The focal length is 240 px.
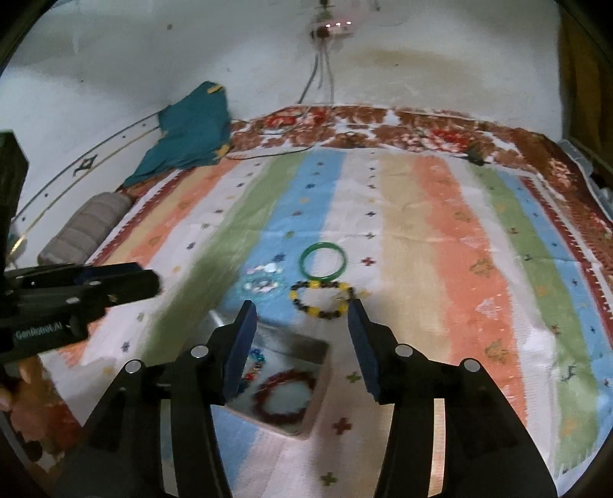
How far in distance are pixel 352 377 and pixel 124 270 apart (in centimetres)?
23.7

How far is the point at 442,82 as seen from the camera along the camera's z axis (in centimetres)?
64.9

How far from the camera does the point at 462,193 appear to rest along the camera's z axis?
0.453 metres

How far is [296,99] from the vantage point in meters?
0.889

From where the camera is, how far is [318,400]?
0.603 ft

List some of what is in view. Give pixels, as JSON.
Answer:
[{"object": "red bead bracelet", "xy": [286, 398]}]

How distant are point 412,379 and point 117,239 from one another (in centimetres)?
71.8

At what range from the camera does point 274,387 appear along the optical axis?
0.226 meters

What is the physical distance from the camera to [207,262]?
38.8 cm

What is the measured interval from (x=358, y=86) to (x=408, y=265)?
2.739 feet

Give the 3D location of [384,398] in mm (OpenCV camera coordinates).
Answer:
(26, 49, 64)

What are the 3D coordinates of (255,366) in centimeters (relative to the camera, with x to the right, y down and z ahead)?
(-5.9, 13.4, 24.5)

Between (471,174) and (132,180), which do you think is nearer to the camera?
(471,174)

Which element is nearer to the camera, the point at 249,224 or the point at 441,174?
the point at 249,224

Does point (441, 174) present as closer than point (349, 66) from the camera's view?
Yes

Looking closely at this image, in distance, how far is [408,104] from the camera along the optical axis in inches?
30.50

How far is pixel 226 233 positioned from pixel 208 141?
1.917 feet

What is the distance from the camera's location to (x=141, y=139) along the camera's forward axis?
88.5 centimetres
